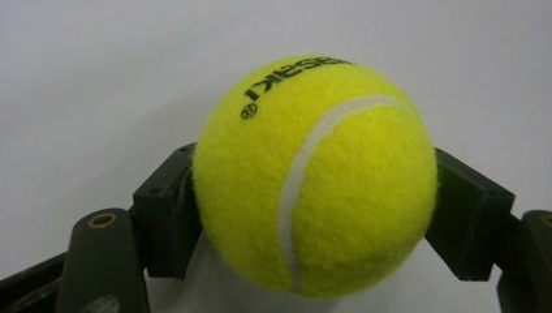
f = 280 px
> tennis ball visible? True or false?
True.
> The spot at <205, 219> is how far from the camera? I need it in centimeters. Reply in plain English.
The camera depth at the spot at <205, 219> is 7.4 centimetres.
> what depth is the spot at <137, 208> at
I need it in centimeters. Reply in plain English.
The spot at <137, 208> lies at roughly 6.9 centimetres from the camera.
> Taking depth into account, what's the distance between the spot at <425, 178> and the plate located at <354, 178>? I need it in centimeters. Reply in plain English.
I can't see the plate here.
